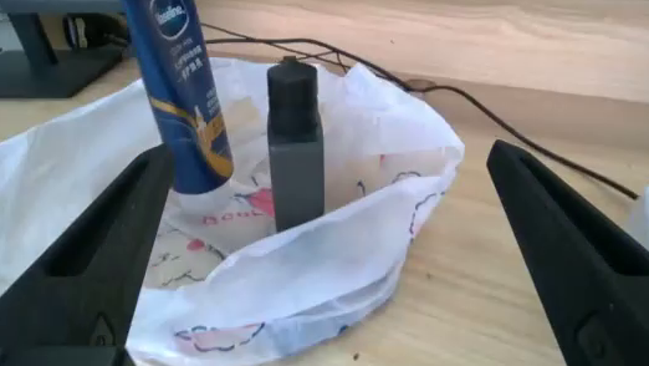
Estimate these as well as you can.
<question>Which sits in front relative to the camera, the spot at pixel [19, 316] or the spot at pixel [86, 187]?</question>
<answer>the spot at pixel [19, 316]</answer>
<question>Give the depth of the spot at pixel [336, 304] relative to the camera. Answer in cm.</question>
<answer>22.2 cm</answer>
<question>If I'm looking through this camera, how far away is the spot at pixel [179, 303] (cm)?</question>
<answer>20.0 cm</answer>
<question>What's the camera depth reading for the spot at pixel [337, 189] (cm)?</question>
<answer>30.3 cm</answer>
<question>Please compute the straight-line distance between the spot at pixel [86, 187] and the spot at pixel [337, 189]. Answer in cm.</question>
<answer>20.2 cm</answer>
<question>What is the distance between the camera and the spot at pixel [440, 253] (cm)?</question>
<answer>29.5 cm</answer>
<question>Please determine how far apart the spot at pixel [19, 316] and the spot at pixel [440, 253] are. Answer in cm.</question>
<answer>26.8 cm</answer>
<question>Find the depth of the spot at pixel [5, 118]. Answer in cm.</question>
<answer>50.8 cm</answer>
